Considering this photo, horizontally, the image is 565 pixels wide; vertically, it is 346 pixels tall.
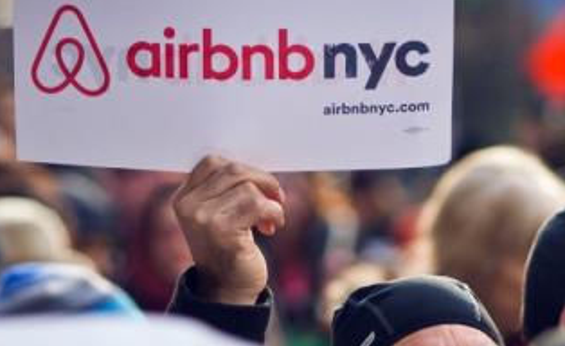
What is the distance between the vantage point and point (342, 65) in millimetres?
5215

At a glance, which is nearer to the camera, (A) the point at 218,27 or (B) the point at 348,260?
(A) the point at 218,27

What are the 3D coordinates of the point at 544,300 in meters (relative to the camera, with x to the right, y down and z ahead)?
(0.49, 0.24, 5.32)

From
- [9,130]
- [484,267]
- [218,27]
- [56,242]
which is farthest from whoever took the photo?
[9,130]

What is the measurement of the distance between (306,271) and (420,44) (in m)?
8.41

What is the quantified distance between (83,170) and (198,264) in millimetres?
13110

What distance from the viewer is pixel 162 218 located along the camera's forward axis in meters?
9.61

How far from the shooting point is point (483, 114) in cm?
4639

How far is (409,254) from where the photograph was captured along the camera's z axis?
8131mm

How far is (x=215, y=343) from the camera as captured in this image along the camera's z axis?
3193 millimetres

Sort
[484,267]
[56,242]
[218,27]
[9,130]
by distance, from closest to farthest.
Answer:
[218,27] < [484,267] < [56,242] < [9,130]

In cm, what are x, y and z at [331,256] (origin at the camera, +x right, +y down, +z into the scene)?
(25, 42, 1409)

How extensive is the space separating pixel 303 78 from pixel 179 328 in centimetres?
209

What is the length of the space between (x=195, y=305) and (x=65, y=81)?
1.55 ft

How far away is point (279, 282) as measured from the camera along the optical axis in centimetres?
1272

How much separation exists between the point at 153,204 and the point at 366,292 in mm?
4007

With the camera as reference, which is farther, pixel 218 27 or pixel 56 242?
pixel 56 242

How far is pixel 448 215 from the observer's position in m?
7.15

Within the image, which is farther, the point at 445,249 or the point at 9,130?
the point at 9,130

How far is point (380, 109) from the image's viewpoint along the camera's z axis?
527cm

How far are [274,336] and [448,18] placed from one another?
3347mm

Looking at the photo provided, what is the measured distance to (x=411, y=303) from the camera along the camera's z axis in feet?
18.2

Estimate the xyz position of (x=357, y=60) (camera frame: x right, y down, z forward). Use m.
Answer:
(0.14, -0.21, 5.23)
